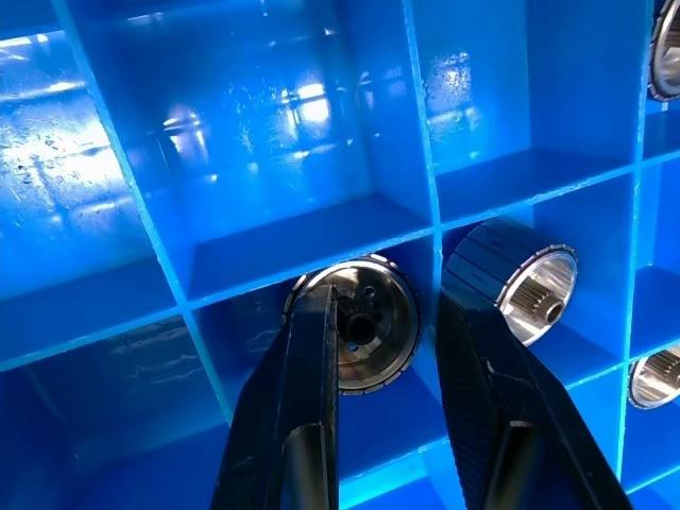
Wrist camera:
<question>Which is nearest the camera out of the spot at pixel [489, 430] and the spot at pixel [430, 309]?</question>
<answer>the spot at pixel [489, 430]</answer>
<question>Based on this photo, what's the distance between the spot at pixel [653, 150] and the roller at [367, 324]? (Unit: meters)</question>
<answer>0.079 m</answer>
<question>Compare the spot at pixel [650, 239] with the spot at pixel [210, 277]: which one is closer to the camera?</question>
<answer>the spot at pixel [210, 277]</answer>
